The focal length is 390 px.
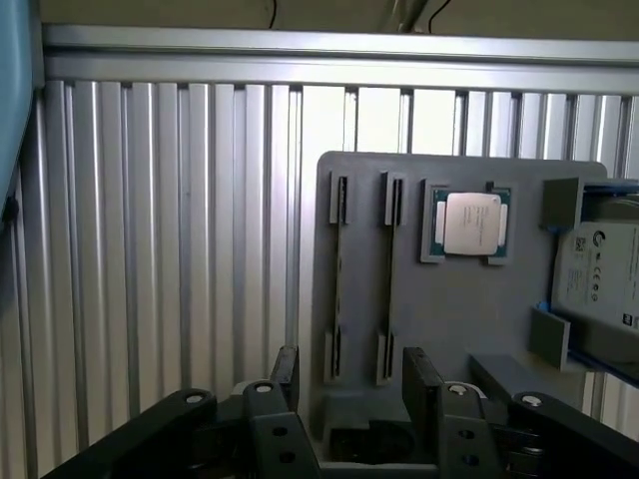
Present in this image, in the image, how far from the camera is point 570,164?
27.9 cm

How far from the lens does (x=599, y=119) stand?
0.284 metres

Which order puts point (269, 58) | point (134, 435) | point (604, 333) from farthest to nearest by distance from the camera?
1. point (269, 58)
2. point (604, 333)
3. point (134, 435)

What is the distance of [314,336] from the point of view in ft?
0.955

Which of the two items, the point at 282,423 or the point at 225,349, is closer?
the point at 282,423

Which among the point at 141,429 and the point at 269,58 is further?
the point at 269,58

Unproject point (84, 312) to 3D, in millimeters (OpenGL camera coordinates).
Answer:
(-175, -51, -291)

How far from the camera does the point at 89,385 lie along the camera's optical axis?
29.5cm

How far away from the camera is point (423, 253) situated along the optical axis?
27.2 centimetres

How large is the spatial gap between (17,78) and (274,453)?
274mm

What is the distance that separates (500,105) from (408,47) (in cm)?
7.8

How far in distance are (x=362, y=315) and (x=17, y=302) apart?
25.8 cm

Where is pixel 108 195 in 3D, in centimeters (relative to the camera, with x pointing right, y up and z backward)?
(-15.3, 3.6, -28.4)

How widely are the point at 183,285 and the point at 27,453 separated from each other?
181mm

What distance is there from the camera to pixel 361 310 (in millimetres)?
284

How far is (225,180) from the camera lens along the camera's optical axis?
0.284m

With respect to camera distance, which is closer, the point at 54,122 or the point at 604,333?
the point at 604,333

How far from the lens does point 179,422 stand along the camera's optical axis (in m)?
0.089

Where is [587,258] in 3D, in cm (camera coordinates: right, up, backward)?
(17.0, -0.9, -24.5)

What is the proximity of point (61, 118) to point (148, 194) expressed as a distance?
3.21 inches

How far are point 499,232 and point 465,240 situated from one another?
0.025 metres

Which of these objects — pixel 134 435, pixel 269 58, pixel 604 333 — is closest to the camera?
pixel 134 435

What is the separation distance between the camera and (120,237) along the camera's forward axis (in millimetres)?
287
